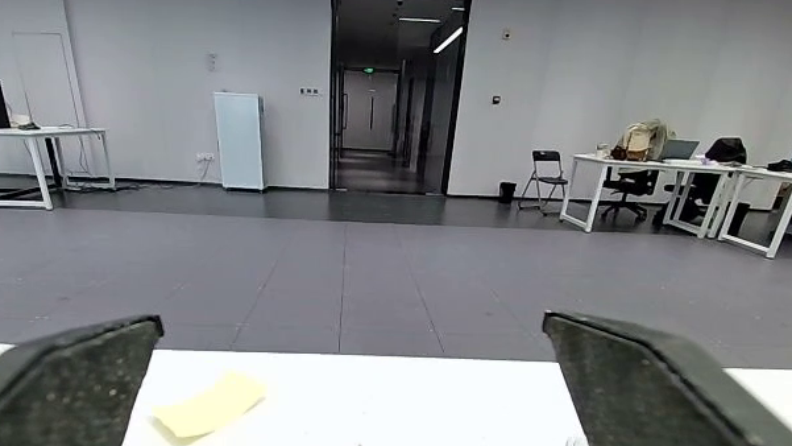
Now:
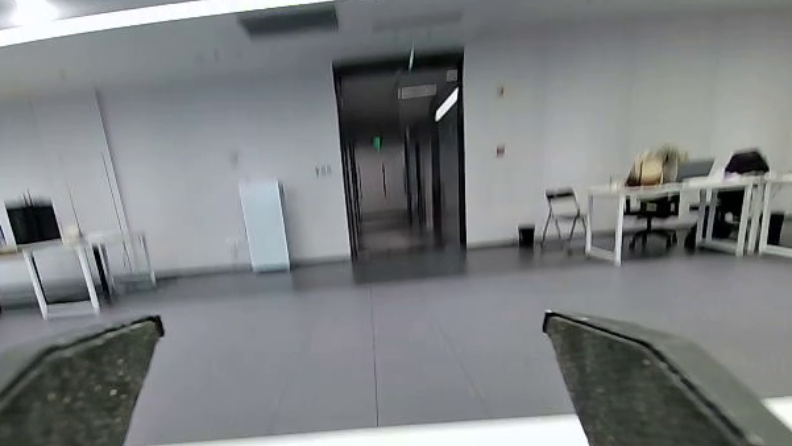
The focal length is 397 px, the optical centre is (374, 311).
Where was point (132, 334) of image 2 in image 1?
on the gripper
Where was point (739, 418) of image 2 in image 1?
on the gripper
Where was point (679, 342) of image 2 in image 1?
on the gripper
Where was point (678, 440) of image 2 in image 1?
on the gripper
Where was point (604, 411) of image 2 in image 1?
on the gripper
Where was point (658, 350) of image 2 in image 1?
on the gripper
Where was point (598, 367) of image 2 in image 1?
on the gripper
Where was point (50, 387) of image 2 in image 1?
on the gripper
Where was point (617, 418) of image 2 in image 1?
on the gripper
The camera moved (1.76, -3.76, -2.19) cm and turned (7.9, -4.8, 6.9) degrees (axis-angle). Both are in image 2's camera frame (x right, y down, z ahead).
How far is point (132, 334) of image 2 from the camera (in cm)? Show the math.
In image 1: it moves with the camera, so can't triangulate
Depth by eye ≈ 8.7 cm
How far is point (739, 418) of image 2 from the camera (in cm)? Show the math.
In image 1: it moves with the camera, so can't triangulate
Depth by eye ≈ 5.3 cm
